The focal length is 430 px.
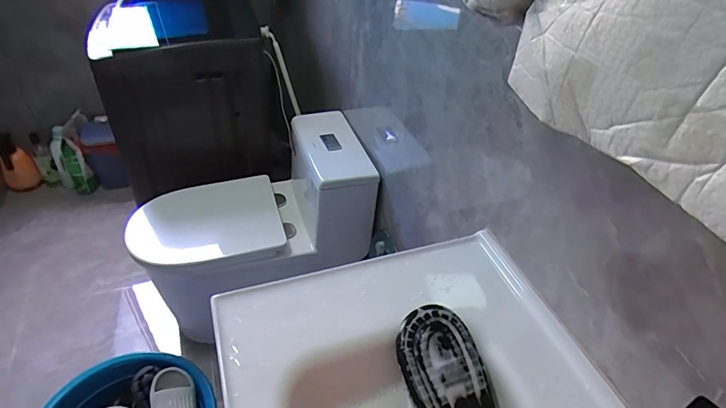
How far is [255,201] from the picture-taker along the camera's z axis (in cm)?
153.3

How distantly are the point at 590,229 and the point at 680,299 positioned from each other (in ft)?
0.403

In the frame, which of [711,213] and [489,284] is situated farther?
[489,284]

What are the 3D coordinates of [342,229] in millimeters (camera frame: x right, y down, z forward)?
(-60, 74, 1255)

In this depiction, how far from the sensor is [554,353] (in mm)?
604

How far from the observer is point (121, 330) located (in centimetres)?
149.5

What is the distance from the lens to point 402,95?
1.000 meters

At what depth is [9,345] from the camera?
147.7 centimetres

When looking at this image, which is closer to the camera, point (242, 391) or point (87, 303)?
point (242, 391)

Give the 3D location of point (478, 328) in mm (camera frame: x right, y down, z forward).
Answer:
(173, 186, 635)

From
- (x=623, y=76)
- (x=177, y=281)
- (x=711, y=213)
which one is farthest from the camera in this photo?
(x=177, y=281)

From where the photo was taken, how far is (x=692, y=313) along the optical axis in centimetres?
44.9

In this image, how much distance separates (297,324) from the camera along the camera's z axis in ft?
1.987

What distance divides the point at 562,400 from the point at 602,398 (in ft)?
0.164

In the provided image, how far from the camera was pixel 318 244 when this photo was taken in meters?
1.280

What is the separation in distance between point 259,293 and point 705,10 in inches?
22.85

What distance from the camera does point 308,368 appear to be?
562 millimetres

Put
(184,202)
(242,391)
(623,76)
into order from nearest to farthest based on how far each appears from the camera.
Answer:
(623,76)
(242,391)
(184,202)

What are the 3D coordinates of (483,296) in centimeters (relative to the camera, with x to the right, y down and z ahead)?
(19.0, 14.6, 66.9)

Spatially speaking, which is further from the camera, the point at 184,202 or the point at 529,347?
the point at 184,202

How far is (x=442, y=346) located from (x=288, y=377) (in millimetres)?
209

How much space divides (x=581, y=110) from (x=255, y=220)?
1.397m

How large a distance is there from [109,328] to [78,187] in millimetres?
928
